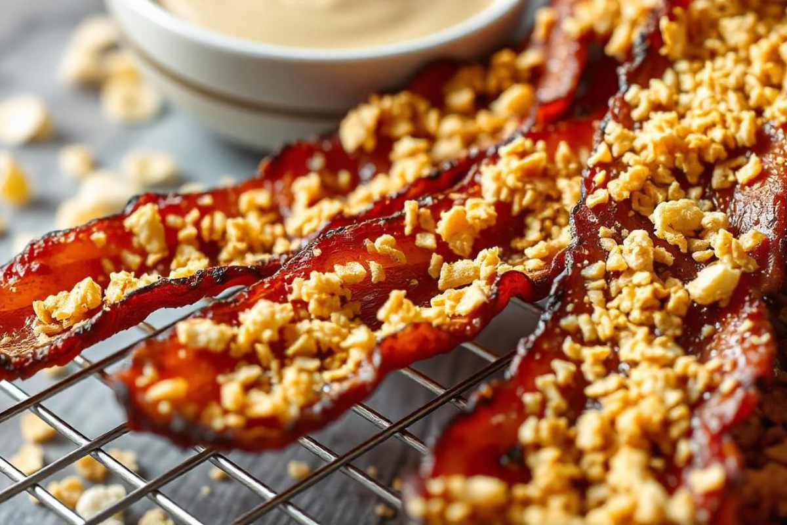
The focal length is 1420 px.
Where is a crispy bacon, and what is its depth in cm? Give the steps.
Pixel: (367, 298)
Endpoints: (135, 428), (591, 137)
Size in the image = sqrt((591 - 135)^2 + (428 - 137)^2) = 541 px
Physical size: about 9.5 cm
Depth = focal length * physical size / size in the image = 1420 * 9.5 / 541 = 24.9 cm
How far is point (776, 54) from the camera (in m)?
0.292
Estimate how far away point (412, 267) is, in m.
0.269
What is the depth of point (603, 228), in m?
0.263
